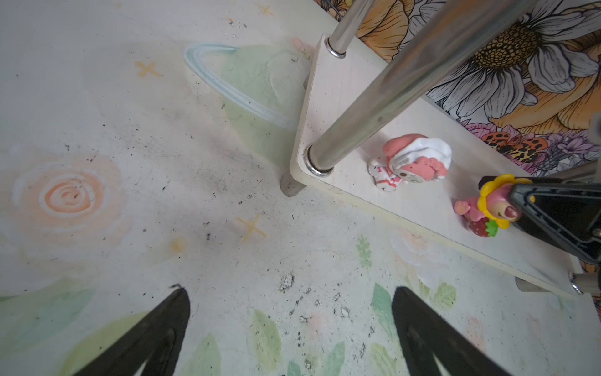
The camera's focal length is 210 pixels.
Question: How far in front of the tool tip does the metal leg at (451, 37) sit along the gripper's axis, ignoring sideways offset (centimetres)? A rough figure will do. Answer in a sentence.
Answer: Along where the gripper points, the separation between its tips and the metal leg at (451, 37) is 4 cm.

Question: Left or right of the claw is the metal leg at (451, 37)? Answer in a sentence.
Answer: In this image, the metal leg at (451, 37) sits on the gripper's right.

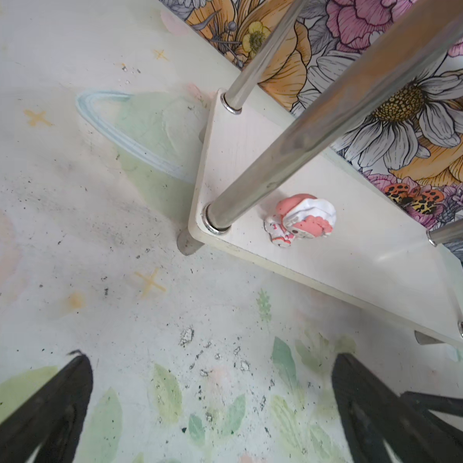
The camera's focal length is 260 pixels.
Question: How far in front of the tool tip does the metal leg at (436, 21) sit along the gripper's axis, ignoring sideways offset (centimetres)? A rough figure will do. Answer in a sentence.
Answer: Along where the gripper points, the separation between its tips and the metal leg at (436, 21) is 6 cm.

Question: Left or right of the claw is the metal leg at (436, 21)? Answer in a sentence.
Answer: In this image, the metal leg at (436, 21) sits on the gripper's right.

